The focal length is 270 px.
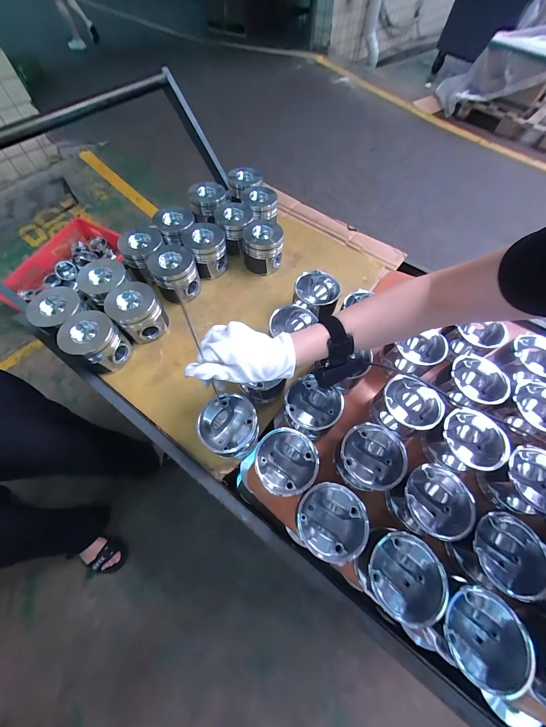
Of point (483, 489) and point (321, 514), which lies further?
point (483, 489)

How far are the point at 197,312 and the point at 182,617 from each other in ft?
3.243

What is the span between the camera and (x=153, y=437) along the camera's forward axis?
1.574ft

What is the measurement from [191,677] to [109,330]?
1057mm

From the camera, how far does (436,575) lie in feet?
1.115

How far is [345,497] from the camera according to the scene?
0.382m

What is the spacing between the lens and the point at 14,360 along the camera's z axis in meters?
1.244

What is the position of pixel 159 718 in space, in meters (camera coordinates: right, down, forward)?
(-0.327, 1.024, 0.773)

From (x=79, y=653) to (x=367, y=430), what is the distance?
118.7 cm

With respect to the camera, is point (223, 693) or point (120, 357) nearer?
point (120, 357)

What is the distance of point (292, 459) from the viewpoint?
0.446 metres

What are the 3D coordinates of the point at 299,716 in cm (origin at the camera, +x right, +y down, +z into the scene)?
(7.8, 103.1, 78.4)

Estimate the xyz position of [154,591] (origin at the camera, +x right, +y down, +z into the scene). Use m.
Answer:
(-0.396, 0.765, 0.901)

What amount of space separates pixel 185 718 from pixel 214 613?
0.239m

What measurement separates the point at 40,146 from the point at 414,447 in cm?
232.0

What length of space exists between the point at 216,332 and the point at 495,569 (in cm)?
47.4

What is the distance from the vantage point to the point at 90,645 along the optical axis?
85.7 centimetres

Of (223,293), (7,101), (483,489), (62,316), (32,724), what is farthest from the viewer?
(7,101)

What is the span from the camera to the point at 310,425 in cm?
42.6

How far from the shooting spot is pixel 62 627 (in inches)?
34.05

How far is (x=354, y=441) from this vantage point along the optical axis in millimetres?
448

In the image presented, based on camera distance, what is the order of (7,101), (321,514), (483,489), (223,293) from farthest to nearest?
(7,101) > (223,293) > (483,489) > (321,514)
